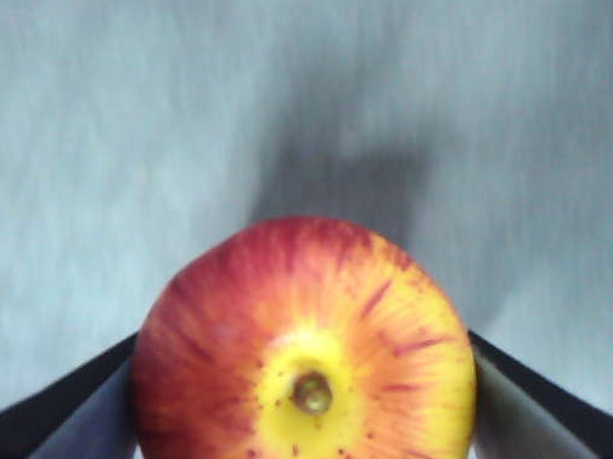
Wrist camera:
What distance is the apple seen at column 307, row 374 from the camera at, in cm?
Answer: 9.2 cm
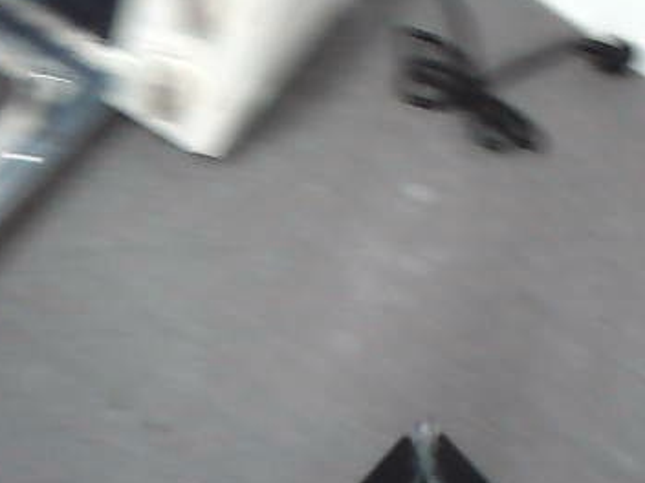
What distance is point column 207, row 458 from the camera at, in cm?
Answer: 47.1 cm
